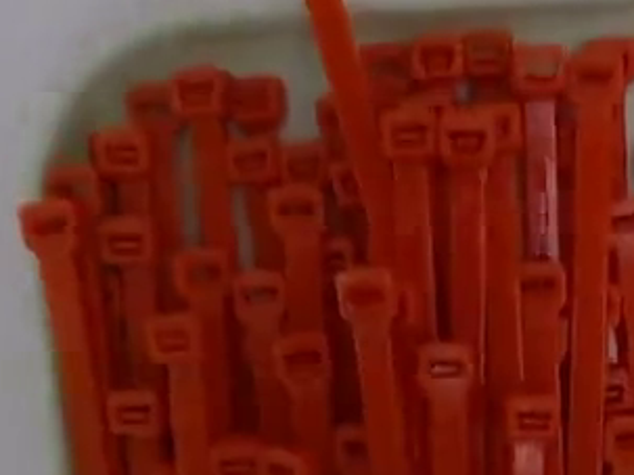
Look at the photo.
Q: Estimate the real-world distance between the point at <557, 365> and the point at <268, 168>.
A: 2.4 in
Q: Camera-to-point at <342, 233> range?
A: 5.8 in
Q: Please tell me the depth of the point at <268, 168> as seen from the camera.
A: 5.8 in
